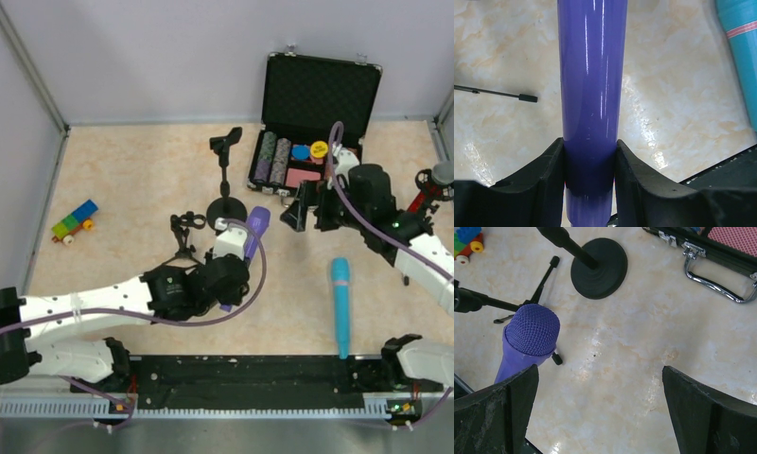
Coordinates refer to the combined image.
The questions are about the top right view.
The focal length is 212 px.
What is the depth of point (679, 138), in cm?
28.6
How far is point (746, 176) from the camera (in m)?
0.297
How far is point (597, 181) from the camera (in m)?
0.121
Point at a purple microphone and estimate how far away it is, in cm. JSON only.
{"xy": [592, 88], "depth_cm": 10.1}
